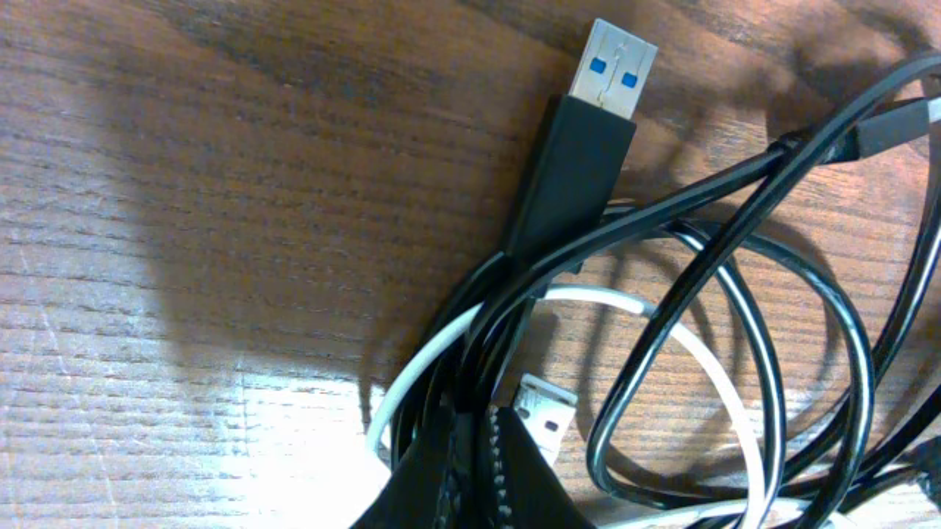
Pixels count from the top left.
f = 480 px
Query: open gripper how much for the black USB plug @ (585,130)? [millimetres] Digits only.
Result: 16
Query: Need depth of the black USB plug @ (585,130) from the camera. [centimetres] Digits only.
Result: 8
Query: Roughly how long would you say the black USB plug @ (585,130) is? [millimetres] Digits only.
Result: 40
